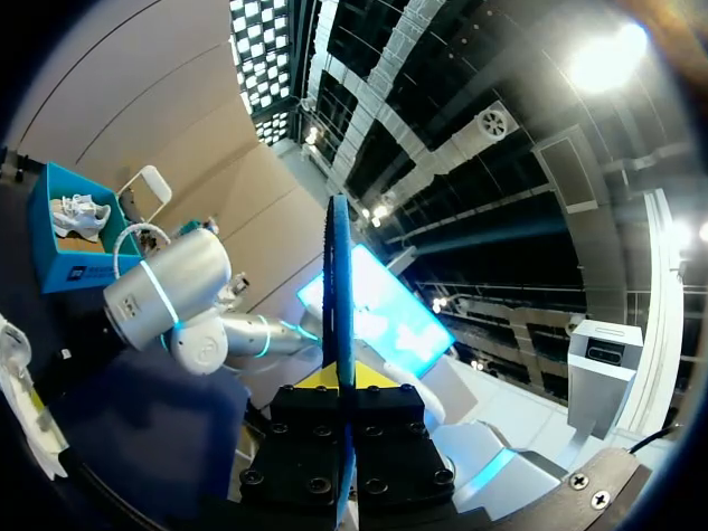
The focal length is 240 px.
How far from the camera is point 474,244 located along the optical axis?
500.5 cm

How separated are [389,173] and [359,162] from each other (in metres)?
1.150

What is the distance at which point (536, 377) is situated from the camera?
525.3cm

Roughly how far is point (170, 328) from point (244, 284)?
5.810ft

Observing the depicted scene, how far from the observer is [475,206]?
14.592 feet

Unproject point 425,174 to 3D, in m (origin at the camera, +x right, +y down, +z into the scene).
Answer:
(1.589, -2.016, 4.825)

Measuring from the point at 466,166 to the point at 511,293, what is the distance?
327.3 centimetres

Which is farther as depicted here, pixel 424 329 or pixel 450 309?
pixel 450 309

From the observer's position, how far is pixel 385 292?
1.672m

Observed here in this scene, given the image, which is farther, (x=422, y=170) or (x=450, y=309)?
(x=450, y=309)

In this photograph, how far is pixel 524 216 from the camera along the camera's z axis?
3.595 meters

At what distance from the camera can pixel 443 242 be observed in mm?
5867

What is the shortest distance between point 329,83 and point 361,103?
1.310 m

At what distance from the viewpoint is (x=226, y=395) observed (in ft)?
2.313

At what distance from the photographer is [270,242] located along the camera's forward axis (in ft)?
7.225

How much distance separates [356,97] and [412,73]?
1736mm

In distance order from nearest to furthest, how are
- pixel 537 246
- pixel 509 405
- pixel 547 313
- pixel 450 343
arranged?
pixel 450 343
pixel 509 405
pixel 537 246
pixel 547 313

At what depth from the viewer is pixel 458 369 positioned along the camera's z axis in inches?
88.31

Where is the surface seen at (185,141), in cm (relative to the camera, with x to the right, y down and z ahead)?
(-166.6, -125.0, 166.2)

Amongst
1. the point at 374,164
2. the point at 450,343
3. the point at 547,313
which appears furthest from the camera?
the point at 374,164

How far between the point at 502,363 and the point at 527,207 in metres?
5.625

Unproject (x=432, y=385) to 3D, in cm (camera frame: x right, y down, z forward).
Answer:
(82.3, 124.4, 215.2)

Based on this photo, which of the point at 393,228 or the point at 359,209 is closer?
the point at 393,228
